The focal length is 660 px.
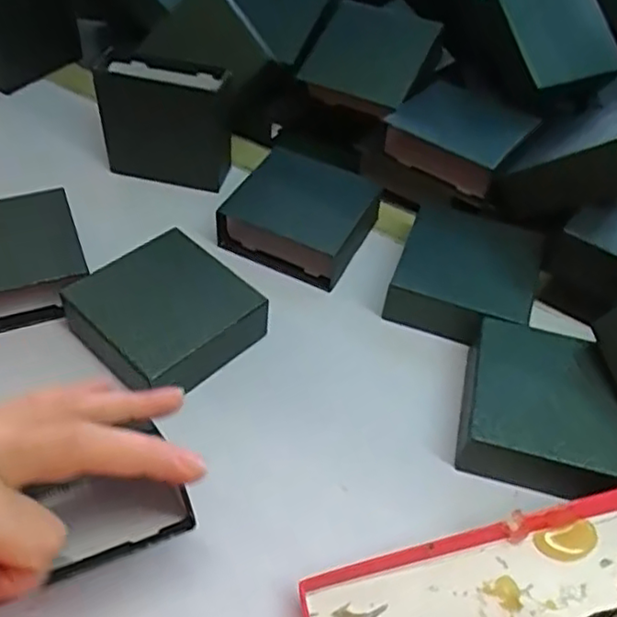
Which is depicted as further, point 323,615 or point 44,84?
point 44,84

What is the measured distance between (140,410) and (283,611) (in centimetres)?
11.9

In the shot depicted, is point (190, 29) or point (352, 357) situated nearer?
point (352, 357)

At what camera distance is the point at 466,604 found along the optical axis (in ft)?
1.045

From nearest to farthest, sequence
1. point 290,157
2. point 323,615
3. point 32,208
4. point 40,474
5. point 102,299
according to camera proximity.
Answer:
point 40,474
point 323,615
point 102,299
point 32,208
point 290,157

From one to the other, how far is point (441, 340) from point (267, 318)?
11.8 cm

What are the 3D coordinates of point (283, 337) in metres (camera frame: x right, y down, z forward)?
(-0.017, 0.019, 0.433)

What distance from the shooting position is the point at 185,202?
50.4 centimetres

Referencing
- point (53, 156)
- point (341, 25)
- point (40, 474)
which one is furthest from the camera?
point (53, 156)

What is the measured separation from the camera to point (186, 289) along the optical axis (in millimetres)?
403

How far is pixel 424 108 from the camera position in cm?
51.6

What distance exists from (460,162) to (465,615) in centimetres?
31.0

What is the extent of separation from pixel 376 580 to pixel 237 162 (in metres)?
0.358

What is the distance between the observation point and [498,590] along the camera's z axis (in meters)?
0.322

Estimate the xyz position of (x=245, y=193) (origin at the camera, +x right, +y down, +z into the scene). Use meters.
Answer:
(-0.046, -0.085, 0.485)

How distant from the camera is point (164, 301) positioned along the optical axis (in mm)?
400

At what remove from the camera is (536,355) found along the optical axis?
1.294ft

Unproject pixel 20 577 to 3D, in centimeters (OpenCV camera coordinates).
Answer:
(-11.0, 10.3, 25.0)

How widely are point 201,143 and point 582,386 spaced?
13.90 inches

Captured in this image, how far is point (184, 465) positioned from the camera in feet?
0.872

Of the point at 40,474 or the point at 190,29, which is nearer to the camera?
the point at 40,474

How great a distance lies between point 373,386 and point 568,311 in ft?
0.535

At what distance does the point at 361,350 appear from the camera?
0.432m
